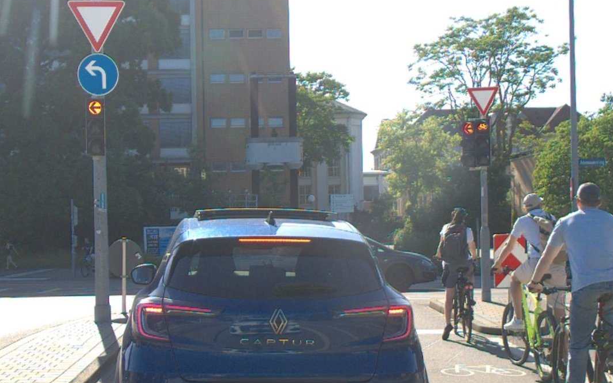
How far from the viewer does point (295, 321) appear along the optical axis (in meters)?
4.76

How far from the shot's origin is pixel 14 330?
13897 mm

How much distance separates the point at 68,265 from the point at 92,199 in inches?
165

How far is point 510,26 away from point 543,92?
5673 millimetres

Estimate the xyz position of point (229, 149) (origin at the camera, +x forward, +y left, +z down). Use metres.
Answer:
(79.48, 6.59, -3.46)

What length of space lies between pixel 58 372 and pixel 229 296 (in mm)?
4605

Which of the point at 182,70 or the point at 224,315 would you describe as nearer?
the point at 224,315

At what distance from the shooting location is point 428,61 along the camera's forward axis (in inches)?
2885

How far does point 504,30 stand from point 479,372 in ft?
209

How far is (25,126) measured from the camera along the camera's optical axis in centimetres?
4982

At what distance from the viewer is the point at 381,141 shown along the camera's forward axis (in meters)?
80.3

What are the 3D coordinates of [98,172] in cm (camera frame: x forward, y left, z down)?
(5181, 1166, -103)

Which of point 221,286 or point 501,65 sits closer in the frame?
point 221,286

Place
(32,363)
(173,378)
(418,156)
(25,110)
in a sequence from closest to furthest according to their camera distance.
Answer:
(173,378)
(32,363)
(25,110)
(418,156)

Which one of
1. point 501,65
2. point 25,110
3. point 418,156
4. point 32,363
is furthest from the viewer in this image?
point 418,156

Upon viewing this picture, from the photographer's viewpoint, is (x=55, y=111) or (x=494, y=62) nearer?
(x=55, y=111)

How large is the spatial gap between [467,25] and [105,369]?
6082 centimetres

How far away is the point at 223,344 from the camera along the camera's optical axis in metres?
4.82

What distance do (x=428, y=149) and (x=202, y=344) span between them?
239 ft

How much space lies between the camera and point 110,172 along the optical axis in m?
52.1

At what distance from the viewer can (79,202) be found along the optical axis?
171 feet

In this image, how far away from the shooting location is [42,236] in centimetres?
5599

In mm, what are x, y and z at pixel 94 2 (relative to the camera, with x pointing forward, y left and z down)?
(13734, 3133, -2658)
